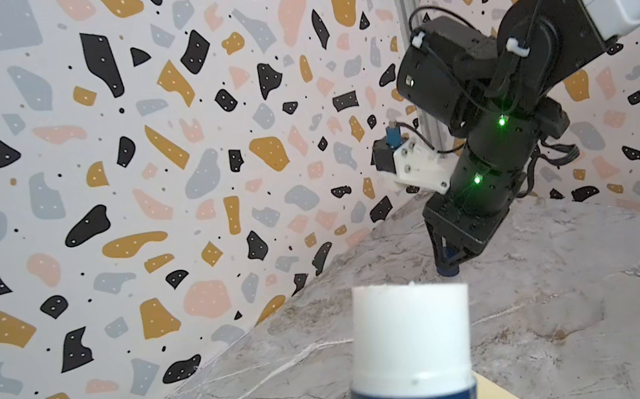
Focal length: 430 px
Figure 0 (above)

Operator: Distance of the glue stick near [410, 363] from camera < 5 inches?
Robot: yep
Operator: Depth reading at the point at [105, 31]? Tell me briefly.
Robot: Somewhere near 21.0 inches.
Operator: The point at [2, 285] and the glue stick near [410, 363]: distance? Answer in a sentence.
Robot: That's roughly 21.1 inches.
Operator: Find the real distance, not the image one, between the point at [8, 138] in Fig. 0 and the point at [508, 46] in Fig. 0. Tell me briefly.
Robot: 18.2 inches or so.
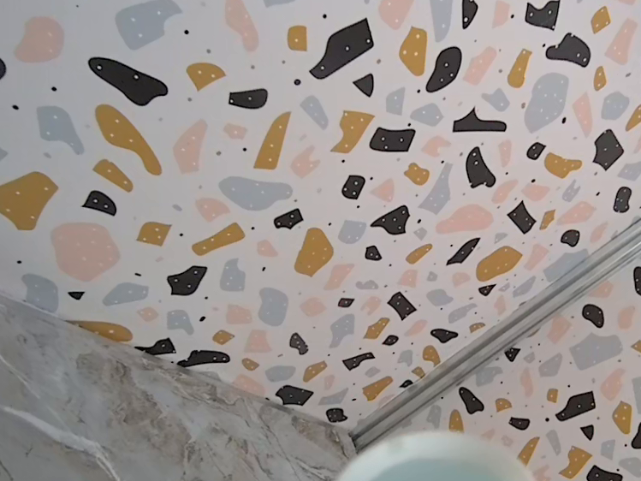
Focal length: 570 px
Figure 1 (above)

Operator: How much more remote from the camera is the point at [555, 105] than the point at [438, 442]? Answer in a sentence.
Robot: My estimate is 20.7 inches.
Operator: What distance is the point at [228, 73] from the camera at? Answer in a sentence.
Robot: I'd say 19.6 inches.
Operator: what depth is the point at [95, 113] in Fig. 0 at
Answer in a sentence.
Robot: The point at [95, 113] in Fig. 0 sits about 21.1 inches away.
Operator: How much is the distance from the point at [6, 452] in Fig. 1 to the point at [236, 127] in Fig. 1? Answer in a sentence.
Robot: They're about 11.2 inches apart.
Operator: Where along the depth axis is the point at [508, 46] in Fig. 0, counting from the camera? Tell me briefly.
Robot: Looks like 11.1 inches.
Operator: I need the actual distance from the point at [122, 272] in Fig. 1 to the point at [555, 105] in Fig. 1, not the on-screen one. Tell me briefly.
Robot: Around 17.9 inches.
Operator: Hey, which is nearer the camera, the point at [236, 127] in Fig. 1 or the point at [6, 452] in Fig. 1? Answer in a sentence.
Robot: The point at [6, 452] in Fig. 1 sits closer.
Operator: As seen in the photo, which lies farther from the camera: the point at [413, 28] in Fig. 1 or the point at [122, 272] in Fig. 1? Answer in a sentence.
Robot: That's the point at [122, 272] in Fig. 1.
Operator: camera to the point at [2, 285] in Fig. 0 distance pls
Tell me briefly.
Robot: Depth: 19.6 inches.
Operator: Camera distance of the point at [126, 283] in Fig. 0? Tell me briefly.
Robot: Depth: 22.2 inches.
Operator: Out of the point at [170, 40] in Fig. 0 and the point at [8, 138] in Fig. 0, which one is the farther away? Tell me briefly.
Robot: Probably the point at [170, 40] in Fig. 0.
